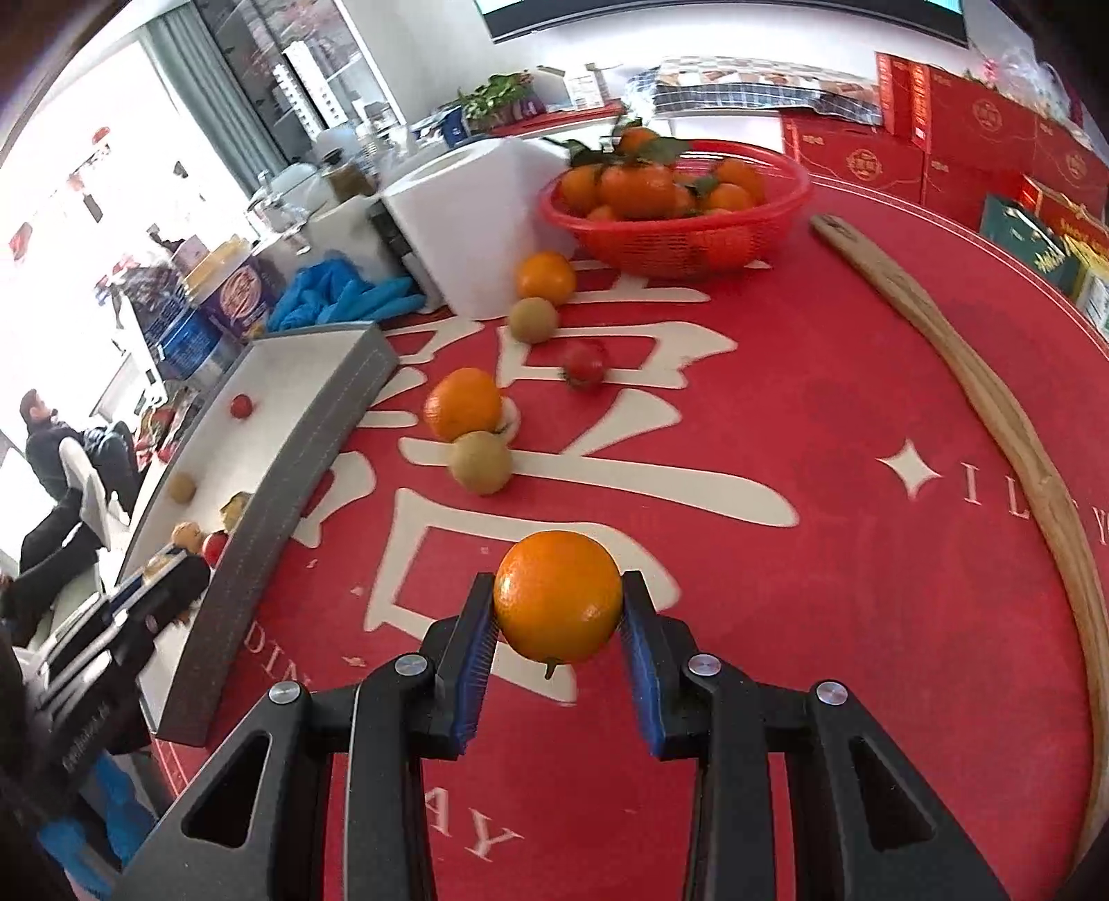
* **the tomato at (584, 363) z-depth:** 18 cm
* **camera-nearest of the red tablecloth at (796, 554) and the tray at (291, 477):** the red tablecloth
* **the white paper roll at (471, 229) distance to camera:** 21 cm
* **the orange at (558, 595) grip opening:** 3 cm
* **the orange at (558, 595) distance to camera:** 10 cm
